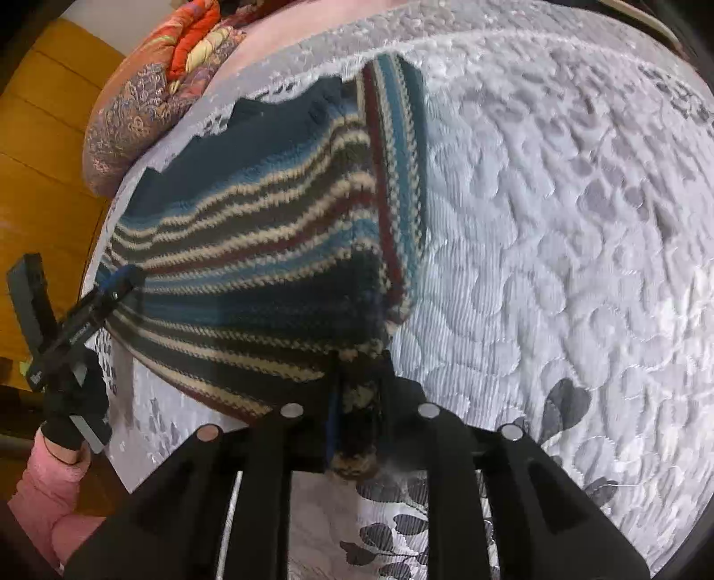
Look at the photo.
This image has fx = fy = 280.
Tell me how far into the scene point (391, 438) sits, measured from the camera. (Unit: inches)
Approx. 2.8 in.
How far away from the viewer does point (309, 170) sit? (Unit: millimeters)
Approx. 146 mm.
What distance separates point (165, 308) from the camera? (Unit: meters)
Approx. 0.192 m.
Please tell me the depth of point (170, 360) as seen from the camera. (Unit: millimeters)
Approx. 179 mm.
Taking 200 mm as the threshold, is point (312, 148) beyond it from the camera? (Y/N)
N.
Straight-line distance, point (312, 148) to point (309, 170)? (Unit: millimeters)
Approx. 18 mm.
